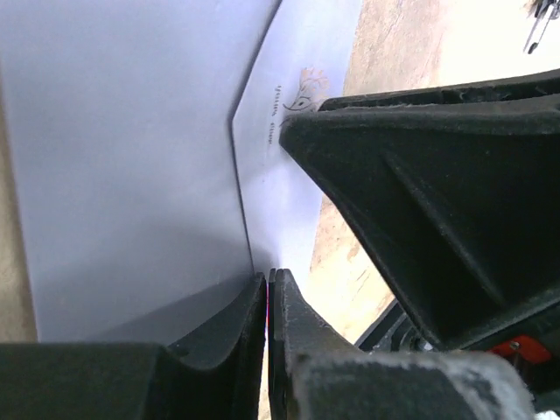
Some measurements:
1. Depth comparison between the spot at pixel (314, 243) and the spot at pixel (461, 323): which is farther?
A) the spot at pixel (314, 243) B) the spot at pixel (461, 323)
A
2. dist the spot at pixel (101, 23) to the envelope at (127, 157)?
2.8 centimetres.
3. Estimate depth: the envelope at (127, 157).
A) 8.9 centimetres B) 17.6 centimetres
A
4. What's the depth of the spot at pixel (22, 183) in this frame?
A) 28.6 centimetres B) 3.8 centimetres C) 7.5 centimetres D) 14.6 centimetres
C
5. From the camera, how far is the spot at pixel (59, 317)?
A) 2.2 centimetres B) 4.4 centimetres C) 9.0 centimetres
C
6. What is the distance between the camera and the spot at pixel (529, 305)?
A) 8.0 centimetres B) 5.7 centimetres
A
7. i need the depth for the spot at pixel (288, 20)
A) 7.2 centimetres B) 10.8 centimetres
B
